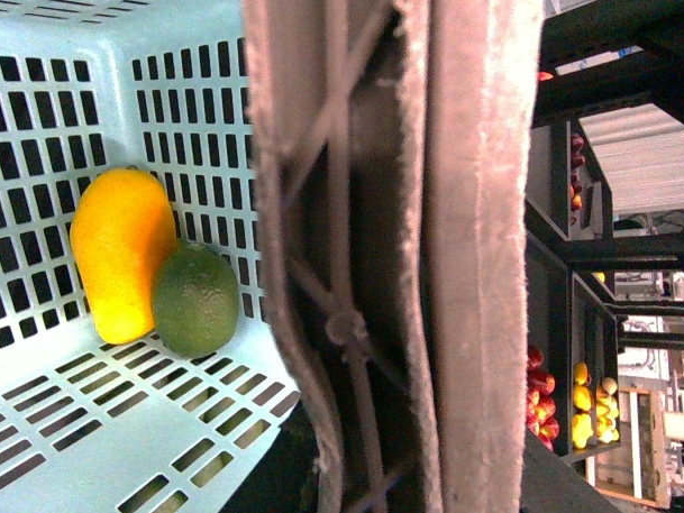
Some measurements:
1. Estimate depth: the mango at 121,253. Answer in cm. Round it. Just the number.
29
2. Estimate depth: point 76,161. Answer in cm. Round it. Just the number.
30
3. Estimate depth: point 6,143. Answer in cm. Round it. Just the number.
27
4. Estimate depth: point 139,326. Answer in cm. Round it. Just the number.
30
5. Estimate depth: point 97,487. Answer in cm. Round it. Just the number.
7
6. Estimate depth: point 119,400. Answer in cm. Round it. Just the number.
28
